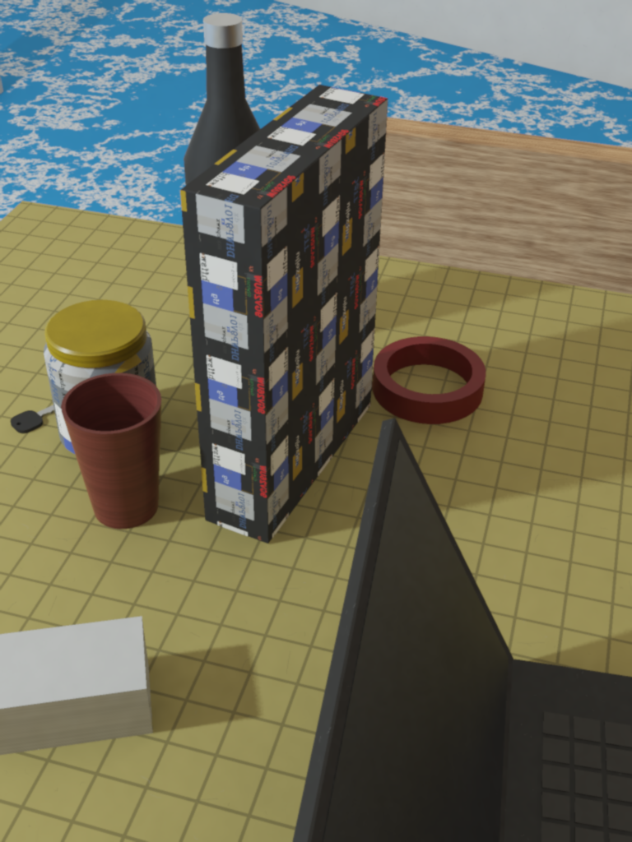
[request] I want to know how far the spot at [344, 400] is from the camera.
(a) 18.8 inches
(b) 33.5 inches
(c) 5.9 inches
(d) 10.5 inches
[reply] (b)
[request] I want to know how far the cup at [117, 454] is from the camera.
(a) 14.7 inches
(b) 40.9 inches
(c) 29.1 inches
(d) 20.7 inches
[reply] (c)
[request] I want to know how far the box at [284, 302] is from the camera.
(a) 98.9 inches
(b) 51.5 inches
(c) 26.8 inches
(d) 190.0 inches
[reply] (c)
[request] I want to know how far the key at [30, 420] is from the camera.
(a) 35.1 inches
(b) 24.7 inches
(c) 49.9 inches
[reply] (a)
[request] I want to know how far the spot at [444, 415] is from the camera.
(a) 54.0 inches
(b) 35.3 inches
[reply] (b)
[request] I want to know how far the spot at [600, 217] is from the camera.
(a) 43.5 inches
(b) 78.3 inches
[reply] (b)
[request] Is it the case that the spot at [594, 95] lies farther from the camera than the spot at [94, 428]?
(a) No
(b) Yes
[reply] (b)
